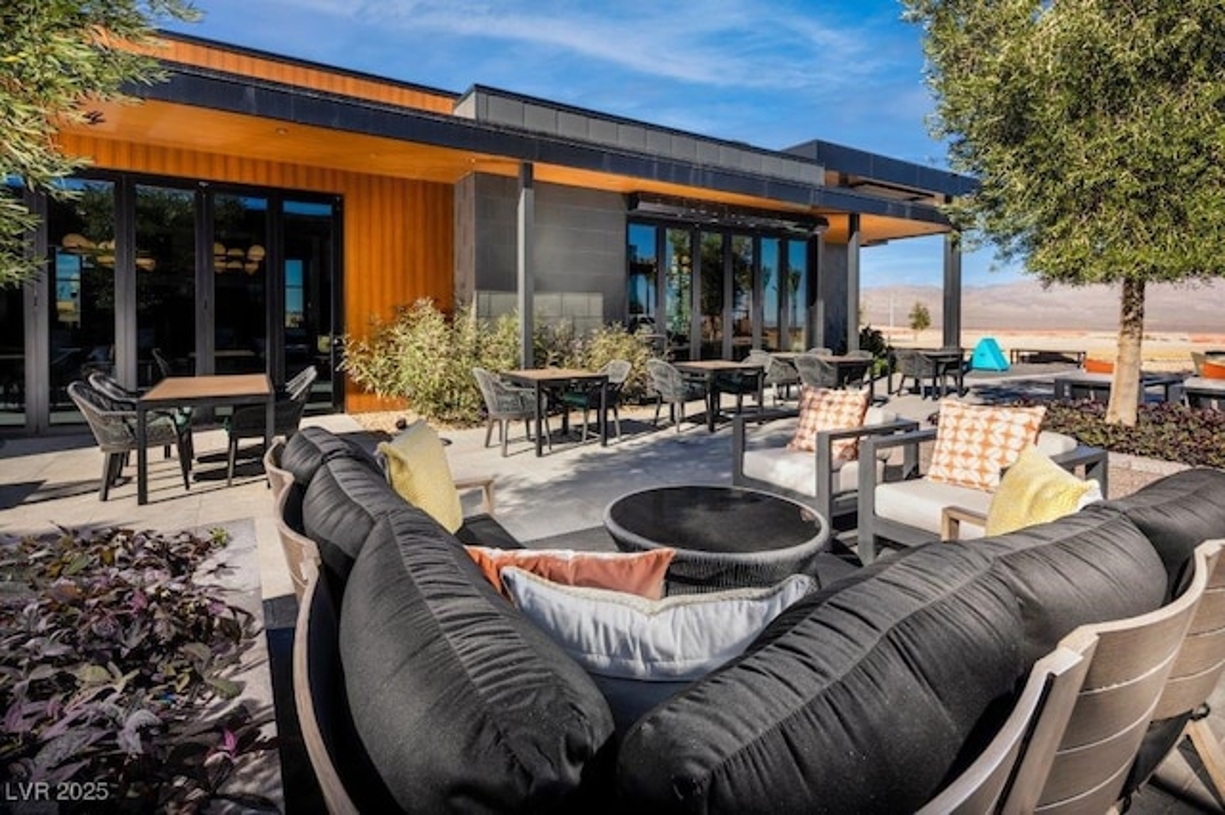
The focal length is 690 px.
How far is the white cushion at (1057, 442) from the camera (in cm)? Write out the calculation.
Opposite edges: (1037, 440), (1075, 449)
Actual size ≈ 21.5 cm
Size in pixels = √((1075 - 1037)² + (449 - 440)²) = 39 px
Distance from the camera = focal length · actual size / size in pixels = 690 · 21.5 / 39 = 380.4 cm
